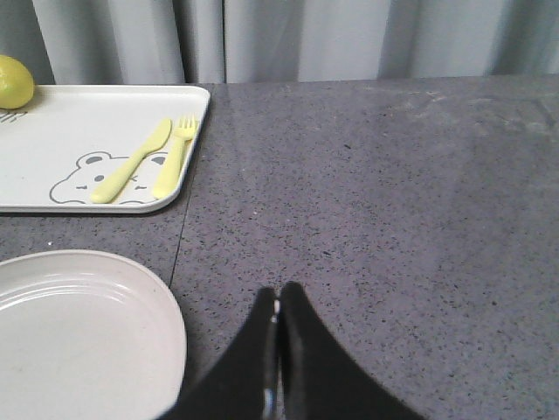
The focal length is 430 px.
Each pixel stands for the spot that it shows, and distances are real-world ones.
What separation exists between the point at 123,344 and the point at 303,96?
417 mm

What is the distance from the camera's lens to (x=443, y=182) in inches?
17.04

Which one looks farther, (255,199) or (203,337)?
(255,199)

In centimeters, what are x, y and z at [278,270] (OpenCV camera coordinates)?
(0.1, 5.6, 34.0)

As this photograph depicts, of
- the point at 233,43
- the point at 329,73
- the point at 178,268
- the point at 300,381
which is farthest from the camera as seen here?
the point at 329,73

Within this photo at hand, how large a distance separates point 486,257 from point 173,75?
48.6 centimetres

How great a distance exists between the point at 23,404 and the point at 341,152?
1.186ft

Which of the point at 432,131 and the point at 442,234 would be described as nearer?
the point at 442,234

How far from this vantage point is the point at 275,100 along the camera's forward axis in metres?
0.590

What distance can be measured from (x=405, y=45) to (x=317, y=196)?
0.356 m

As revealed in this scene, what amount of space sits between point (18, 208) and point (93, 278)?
0.127 meters

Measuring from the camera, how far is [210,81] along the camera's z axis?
643 mm

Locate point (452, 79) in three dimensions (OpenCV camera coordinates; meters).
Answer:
(0.258, -0.178, 0.639)

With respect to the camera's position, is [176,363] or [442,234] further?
[442,234]

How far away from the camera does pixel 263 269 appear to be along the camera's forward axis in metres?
0.342

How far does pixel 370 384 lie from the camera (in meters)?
0.069

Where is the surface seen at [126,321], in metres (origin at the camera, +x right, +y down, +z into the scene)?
(-0.104, 0.084, 0.300)

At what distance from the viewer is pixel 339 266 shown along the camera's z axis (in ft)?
1.126

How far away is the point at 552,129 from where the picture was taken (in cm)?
51.7

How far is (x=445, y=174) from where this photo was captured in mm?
444

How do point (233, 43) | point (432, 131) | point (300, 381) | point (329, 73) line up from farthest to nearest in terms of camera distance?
point (329, 73)
point (233, 43)
point (432, 131)
point (300, 381)

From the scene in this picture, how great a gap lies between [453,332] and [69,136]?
17.79 inches

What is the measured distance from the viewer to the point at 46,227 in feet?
1.267
